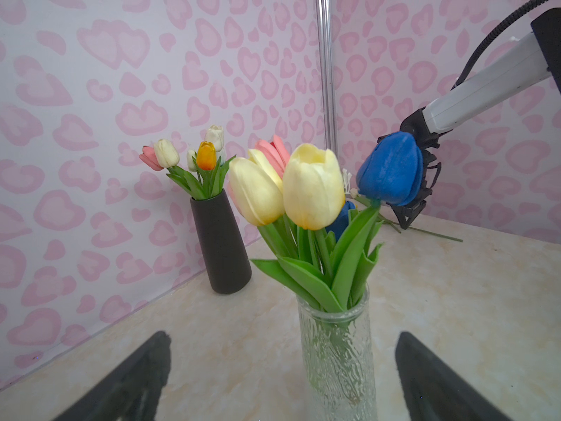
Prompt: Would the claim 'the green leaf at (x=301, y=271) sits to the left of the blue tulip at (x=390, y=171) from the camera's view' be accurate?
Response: Yes.

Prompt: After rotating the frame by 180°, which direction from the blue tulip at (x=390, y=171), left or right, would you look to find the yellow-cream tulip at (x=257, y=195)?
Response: Right.

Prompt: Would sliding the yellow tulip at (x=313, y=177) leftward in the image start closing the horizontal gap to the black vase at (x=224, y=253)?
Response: Yes.

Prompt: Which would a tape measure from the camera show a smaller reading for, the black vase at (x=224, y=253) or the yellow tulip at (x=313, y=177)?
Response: The yellow tulip.

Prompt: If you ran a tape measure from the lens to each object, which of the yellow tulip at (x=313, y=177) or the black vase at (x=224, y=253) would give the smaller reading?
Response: The yellow tulip.

